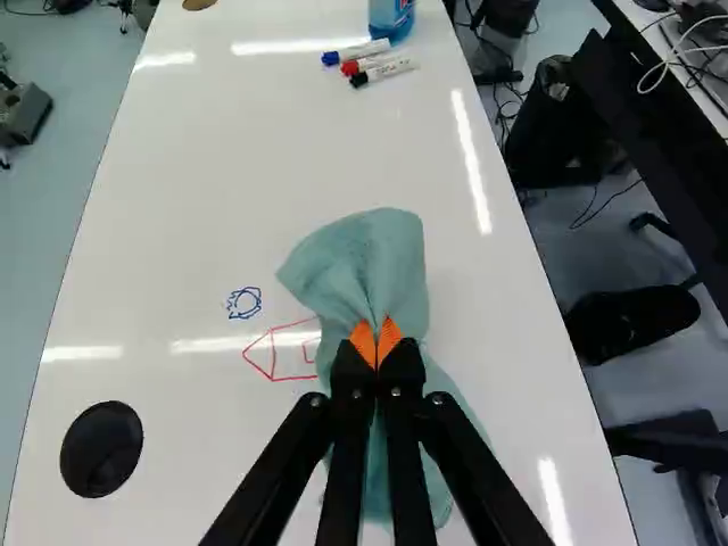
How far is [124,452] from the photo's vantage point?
262 millimetres

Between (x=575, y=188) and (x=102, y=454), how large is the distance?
1.755 meters

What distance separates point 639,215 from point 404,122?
138.2 centimetres

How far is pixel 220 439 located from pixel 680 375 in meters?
1.533

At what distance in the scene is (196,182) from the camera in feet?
1.257

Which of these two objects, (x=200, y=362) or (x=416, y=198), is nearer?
(x=200, y=362)

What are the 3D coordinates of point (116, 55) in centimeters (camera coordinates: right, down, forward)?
(-170.0, -150.8, 169.3)

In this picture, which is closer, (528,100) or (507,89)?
(528,100)

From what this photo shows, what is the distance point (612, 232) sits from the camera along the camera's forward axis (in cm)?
122.5

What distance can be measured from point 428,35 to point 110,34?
2.687m

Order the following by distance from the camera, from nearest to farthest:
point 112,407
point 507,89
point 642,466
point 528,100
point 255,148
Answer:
point 112,407
point 255,148
point 642,466
point 528,100
point 507,89

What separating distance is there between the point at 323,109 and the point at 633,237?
4.865 feet

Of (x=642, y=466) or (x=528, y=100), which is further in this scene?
(x=528, y=100)

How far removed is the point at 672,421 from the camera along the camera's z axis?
0.936 meters

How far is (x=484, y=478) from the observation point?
91mm

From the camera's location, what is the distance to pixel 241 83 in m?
0.456

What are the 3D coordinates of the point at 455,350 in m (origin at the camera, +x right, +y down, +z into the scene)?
(0.088, 0.073, 0.297)

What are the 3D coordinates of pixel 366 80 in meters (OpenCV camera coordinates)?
(-0.013, -0.336, 0.444)

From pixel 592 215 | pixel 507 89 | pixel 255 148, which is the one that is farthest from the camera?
pixel 507 89

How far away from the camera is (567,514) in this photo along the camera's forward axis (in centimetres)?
24.2

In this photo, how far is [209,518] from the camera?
0.801 feet

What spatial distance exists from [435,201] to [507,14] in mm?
1672

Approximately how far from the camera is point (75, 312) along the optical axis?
0.316 m
